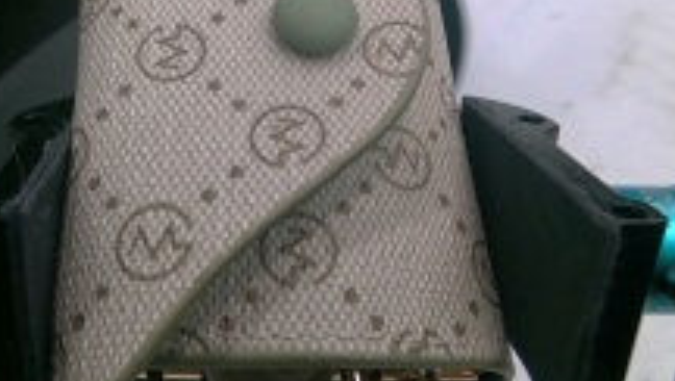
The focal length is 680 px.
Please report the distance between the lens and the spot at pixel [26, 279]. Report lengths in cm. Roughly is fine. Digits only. 7
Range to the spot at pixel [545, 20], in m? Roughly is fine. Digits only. 0.27
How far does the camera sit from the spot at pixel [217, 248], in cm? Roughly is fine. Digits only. 8
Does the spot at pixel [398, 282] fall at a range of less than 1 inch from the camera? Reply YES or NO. NO.
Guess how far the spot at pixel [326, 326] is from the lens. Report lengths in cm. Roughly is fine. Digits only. 8
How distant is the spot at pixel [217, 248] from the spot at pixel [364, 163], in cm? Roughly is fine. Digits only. 2
